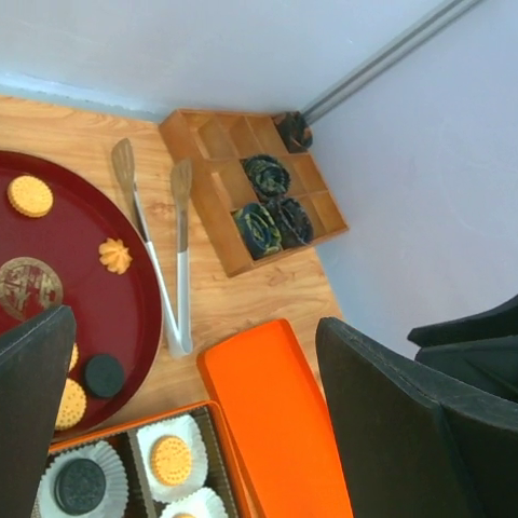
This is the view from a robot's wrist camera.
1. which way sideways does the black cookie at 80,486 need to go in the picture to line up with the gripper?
Right
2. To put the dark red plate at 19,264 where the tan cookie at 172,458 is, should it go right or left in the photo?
Right
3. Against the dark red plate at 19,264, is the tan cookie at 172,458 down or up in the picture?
Down
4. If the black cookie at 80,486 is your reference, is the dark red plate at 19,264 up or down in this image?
Up
